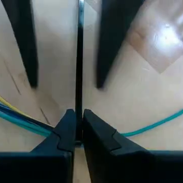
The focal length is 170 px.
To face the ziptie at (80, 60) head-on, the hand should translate 0.1 centimeters to the left and 3.2 centimeters up.
